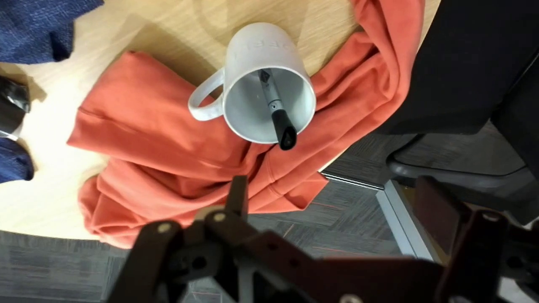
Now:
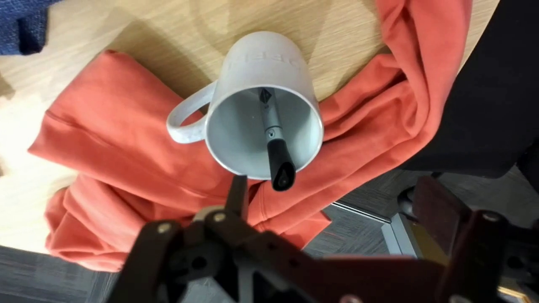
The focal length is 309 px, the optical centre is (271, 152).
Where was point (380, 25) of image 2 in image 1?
[353, 8]
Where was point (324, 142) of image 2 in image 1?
[316, 111]
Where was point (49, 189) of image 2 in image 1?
[80, 178]
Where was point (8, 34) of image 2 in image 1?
[42, 45]
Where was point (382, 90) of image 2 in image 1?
[360, 63]
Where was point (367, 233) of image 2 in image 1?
[363, 202]
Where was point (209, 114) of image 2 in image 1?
[226, 93]
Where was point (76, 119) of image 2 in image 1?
[105, 112]
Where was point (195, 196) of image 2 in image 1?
[213, 167]
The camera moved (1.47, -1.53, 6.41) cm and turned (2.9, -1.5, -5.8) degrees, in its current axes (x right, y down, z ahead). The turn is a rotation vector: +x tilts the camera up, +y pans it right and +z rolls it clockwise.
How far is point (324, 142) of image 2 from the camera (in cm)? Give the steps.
In image 1: (316, 111)
Lens distortion: small
Without the rotation = (316, 111) rotated by (-2.9, 1.5, 5.8) degrees = (327, 132)
Parallax in y = 132 - 142 = -10 px
Pixels from centre = 132 - 152 = -20 px
Depth = (focal length × move down - pixels from centre × move ahead) / parallax = (309 × (-1.53) - (-20) × 6.41) / (-10) = (-472.77 - (-128.2)) / (-10) = -344.57 / (-10) = 34.5 cm
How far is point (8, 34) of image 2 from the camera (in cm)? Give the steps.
In image 1: (42, 45)
Lens distortion: small
Without the rotation = (42, 45) rotated by (-2.9, 1.5, 5.8) degrees = (69, 43)
Parallax in x = 69 - 8 = 61 px
Pixels from centre = 69 - 271 = -202 px
Depth = (focal length × move right - pixels from centre × move ahead) / parallax = (309 × 1.47 - (-202) × 6.41) / 61 = (454.23 - (-1294.82)) / 61 = 1749.05 / 61 = 28.7 cm
